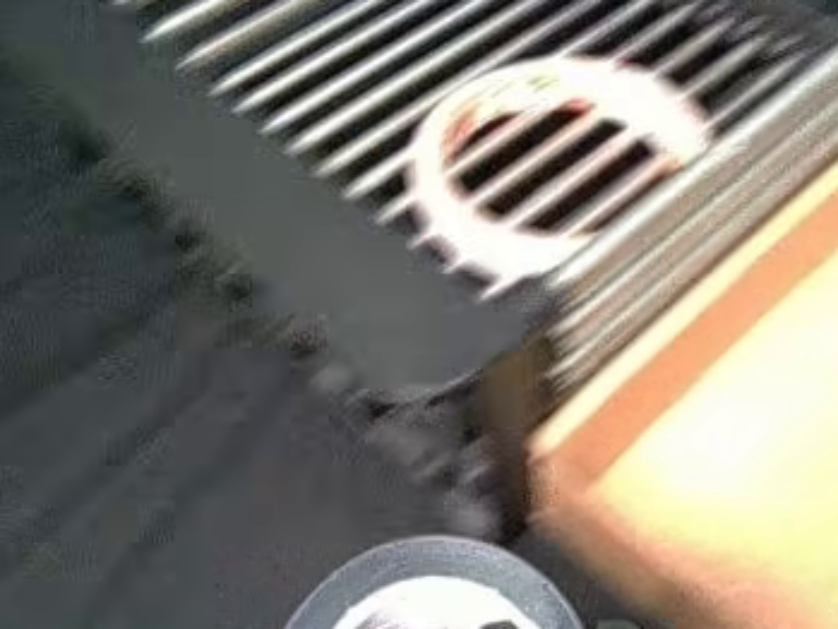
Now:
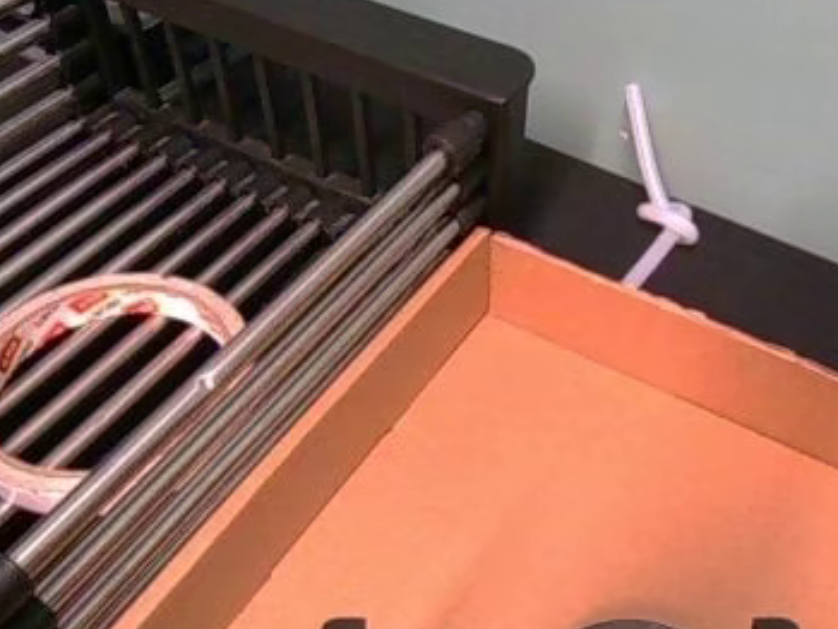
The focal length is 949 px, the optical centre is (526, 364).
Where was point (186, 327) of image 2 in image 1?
[620, 128]
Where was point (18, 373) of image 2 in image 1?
[472, 140]
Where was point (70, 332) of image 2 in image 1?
[515, 112]
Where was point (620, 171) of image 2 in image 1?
out of view
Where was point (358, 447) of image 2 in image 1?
[803, 266]
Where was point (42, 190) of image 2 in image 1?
out of view
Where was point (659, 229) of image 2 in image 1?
out of view
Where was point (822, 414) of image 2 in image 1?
out of view
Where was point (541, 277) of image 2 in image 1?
out of view
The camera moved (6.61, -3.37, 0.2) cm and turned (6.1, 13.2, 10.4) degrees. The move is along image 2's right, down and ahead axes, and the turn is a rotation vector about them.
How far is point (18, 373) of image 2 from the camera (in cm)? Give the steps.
In image 1: (472, 140)
Lens distortion: small
Corrected for the turn = (472, 140) rotated by (-6.1, -13.2, -10.4) degrees = (218, 271)
Parallax in x = 218 - 18 = 200 px
Pixels from centre = 218 - 526 = -308 px
Depth = (focal length × move right - pixels from centre × move ahead) / parallax = (949 × 6.61 - (-308) × 0.2) / 200 = (6272.89 - (-61.6)) / 200 = 6334.49 / 200 = 31.7 cm
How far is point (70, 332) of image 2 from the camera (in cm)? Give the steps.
In image 1: (515, 112)
Lens distortion: small
Corrected for the turn = (515, 112) rotated by (-6.1, -13.2, -10.4) degrees = (258, 237)
Parallax in x = 258 - 70 = 188 px
Pixels from centre = 258 - 526 = -268 px
Depth = (focal length × move right - pixels from centre × move ahead) / parallax = (949 × 6.61 - (-268) × 0.2) / 188 = (6272.89 - (-53.6)) / 188 = 6326.49 / 188 = 33.7 cm
